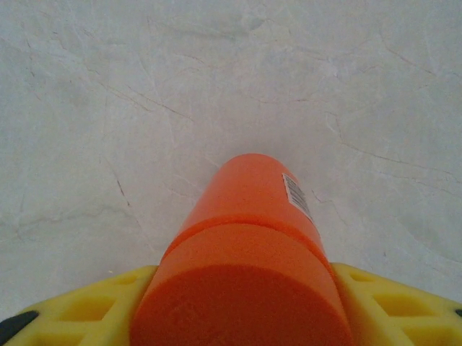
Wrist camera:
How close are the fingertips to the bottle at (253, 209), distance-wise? I estimate 0.028 meters.
